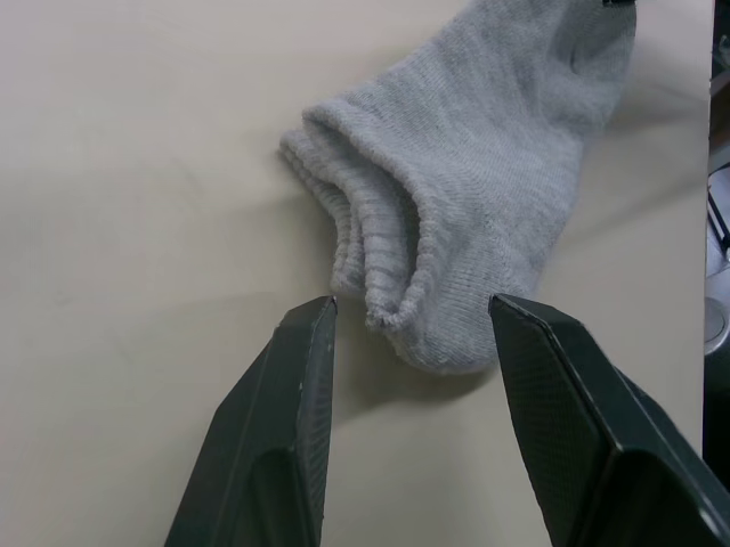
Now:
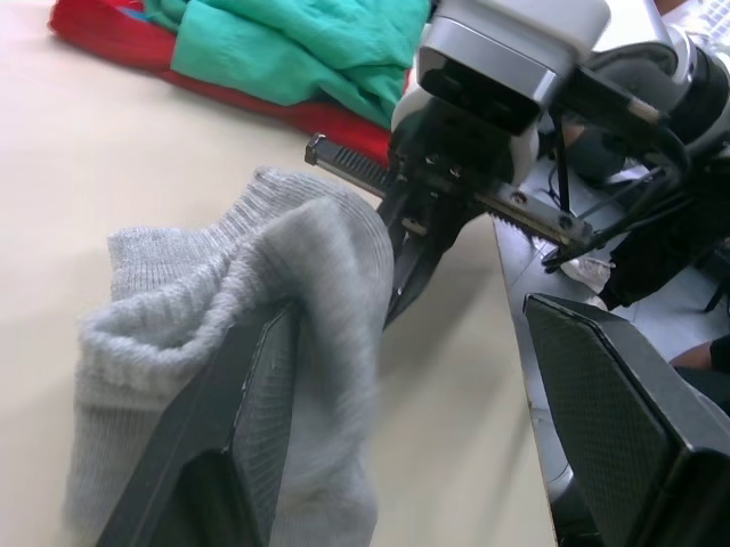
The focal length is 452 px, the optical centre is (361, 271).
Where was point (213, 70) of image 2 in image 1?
out of view
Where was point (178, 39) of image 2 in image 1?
out of view
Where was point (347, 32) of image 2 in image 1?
out of view
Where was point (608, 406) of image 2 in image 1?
on the gripper
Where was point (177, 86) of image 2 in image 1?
out of view
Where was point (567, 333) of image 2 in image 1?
on the gripper
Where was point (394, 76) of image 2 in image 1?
out of view
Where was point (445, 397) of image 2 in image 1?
[654, 134]
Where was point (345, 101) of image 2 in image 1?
out of view
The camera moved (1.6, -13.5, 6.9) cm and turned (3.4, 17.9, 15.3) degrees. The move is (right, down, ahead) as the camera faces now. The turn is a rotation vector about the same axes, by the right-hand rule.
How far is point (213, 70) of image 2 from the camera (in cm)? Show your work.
Same point in image 1: out of view, so can't triangulate
Estimated depth ≈ 25.5 cm
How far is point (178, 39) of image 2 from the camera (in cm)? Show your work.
Same point in image 1: out of view, so can't triangulate
Estimated depth ≈ 25.0 cm
